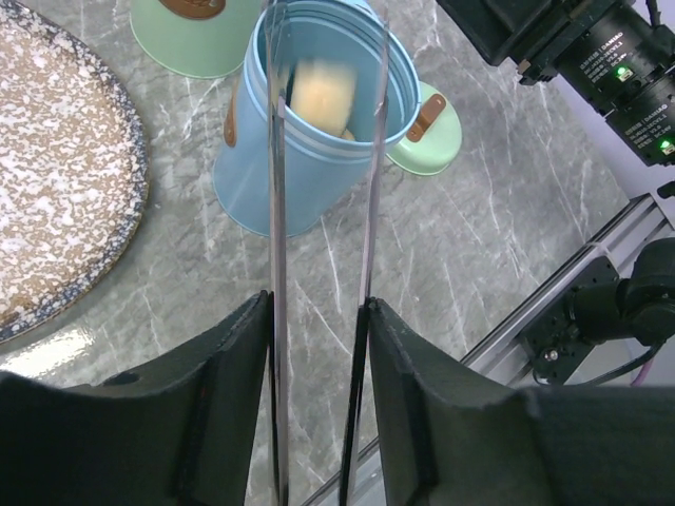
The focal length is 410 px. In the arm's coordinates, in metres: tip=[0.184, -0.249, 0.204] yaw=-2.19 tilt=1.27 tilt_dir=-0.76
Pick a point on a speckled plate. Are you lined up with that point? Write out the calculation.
Speckled plate: pixel (74, 158)
Where the gripper would land if it went straight down: (222, 358)
Offset right in the picture ≈ -0.126 m
Offset up in the picture ≈ 0.135 m
Picture right, in the arm's axes = (cos(yaw), sin(yaw)) = (cos(-2.19), sin(-2.19)) = (-0.580, -0.814)
Picture up, in the arm's axes = (-sin(yaw), cos(yaw)) = (0.814, -0.580)
Move = offset right · picture right + offset up · picture up = -0.126 · (-0.580, -0.814) + 0.135 · (0.814, -0.580) = (0.183, 0.024) m
Target = tip + move = (0.184, -0.249) + (0.183, 0.024) = (0.367, -0.225) m
Distance to move = √(0.183² + 0.024²) = 0.185 m
Lined up (within 0.02 m)? 0.185 ≥ 0.02, so no
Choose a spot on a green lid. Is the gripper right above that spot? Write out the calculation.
Green lid: pixel (425, 157)
Where the gripper would land if it went straight down: (222, 358)
Offset right in the picture ≈ 0.180 m
Offset up in the picture ≈ 0.213 m
Picture right, in the arm's axes = (cos(yaw), sin(yaw)) = (cos(-2.19), sin(-2.19)) = (-0.580, -0.814)
Picture up, in the arm's axes = (-sin(yaw), cos(yaw)) = (0.814, -0.580)
Move = offset right · picture right + offset up · picture up = 0.180 · (-0.580, -0.814) + 0.213 · (0.814, -0.580) = (0.069, -0.270) m
Target = tip + move = (0.184, -0.249) + (0.069, -0.270) = (0.253, -0.519) m
Distance to move = √(0.069² + (-0.270)²) = 0.279 m
Lined up (within 0.02 m)? 0.279 ≥ 0.02, so no
